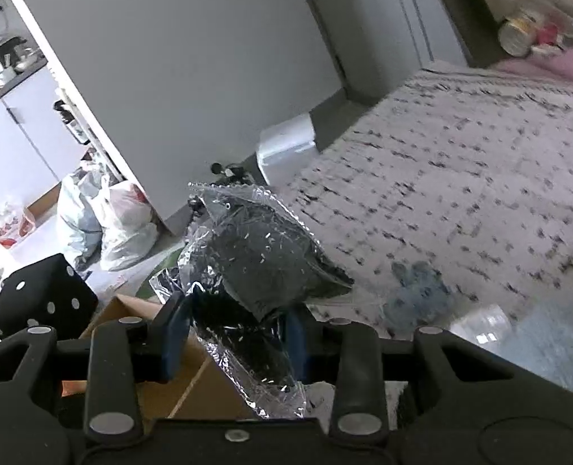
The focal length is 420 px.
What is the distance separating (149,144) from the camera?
1.300 m

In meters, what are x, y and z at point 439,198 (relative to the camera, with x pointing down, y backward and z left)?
(-0.033, -0.412, -0.157)

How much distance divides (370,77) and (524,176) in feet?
4.071

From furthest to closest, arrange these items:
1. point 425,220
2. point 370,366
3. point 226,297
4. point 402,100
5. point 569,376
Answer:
point 402,100, point 425,220, point 569,376, point 226,297, point 370,366

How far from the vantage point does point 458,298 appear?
0.323 metres

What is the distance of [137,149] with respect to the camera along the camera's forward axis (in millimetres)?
1285

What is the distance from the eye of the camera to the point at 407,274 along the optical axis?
0.355 metres

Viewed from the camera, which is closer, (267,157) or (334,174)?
(334,174)

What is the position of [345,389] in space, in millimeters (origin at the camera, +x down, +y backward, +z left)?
(28, -71, -11)

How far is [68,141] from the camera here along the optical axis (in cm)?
216.2

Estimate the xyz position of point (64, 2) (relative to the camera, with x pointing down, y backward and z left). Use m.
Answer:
(-0.674, -0.977, 0.638)

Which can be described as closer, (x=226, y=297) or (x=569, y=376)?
(x=226, y=297)

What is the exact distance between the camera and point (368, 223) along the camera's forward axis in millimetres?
435

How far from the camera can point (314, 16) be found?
1.462 meters

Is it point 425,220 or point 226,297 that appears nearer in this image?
point 226,297

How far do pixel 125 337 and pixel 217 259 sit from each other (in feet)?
0.168

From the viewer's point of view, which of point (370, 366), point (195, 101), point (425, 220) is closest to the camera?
point (370, 366)

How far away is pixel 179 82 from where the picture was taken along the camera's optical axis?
1279 mm

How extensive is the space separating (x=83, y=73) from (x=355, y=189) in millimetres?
1015

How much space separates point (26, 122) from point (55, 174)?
35.9 cm

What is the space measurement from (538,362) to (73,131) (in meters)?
1.623

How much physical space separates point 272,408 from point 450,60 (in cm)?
126.6

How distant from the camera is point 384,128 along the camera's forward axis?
52.9cm
